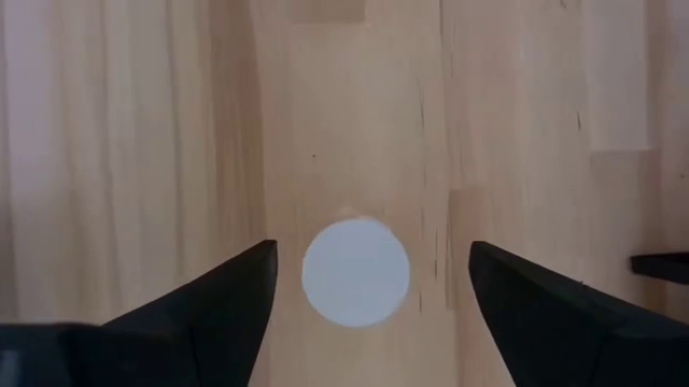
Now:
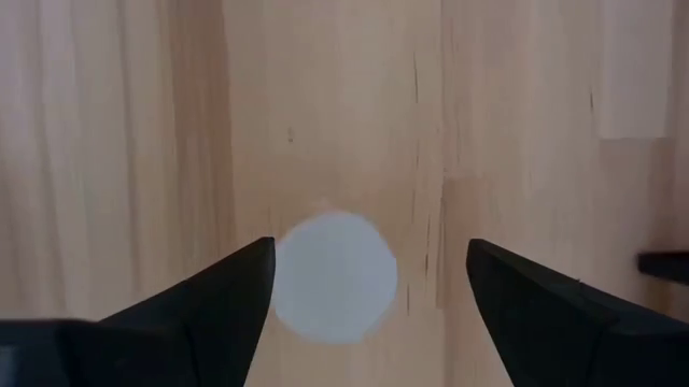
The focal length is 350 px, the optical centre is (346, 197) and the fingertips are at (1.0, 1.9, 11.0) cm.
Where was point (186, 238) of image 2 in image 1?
[224, 241]
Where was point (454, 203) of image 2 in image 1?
[460, 210]
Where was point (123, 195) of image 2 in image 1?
[170, 207]
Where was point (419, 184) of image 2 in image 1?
[427, 194]
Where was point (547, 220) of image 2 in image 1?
[544, 226]
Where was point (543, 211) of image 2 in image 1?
[540, 217]
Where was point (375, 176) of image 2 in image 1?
[388, 188]
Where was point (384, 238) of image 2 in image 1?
[398, 241]
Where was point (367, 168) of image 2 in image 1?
[381, 182]
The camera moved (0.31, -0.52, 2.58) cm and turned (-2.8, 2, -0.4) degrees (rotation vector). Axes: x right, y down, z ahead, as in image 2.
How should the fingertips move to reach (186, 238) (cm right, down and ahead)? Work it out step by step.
Same point in image 1: (224, 241)
Lens distortion: small
Without the rotation = (224, 241) rotated by (2.8, -2, 0.4) degrees = (211, 223)
Parallax in x = 211 - 186 = 25 px
Pixels from centre = 211 - 346 = -135 px
Depth = (focal length × move right - pixels from centre × move ahead) / parallax = (350 × 0.31 - (-135) × 2.58) / 25 = (108.5 - (-348.3)) / 25 = 456.8 / 25 = 18.3 cm
Right of the camera = (x - centre x) × depth / focal length = (186 - 346) × 18.3 / 350 = -8.4 cm
Down from the camera = (y - centre y) × depth / focal length = (238 - 197) × 18.3 / 350 = 2.1 cm
Offset = (right, down, depth) - fingertips = (-8.4, 2.1, 18.3) - (1.0, 1.9, 11.0) = (-9.4, 0.2, 7.3) cm
Would the fingertips close on that exact spot? no
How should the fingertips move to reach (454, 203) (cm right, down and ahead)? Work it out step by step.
Same point in image 1: (460, 210)
Lens distortion: small
Without the rotation = (460, 210) rotated by (2.8, -2, 0.4) degrees = (447, 194)
Parallax in y = 194 - 203 = -9 px, too small to triangulate
Depth by eye ≈ 18.9 cm
Right of the camera = (x - centre x) × depth / focal length = (454 - 346) × 18.9 / 350 = 5.8 cm
Down from the camera = (y - centre y) × depth / focal length = (203 - 197) × 18.9 / 350 = 0.3 cm
Offset = (right, down, depth) - fingertips = (5.8, 0.3, 18.9) - (1.0, 1.9, 11.0) = (4.8, -1.6, 7.9) cm
Would the fingertips close on that exact spot? no
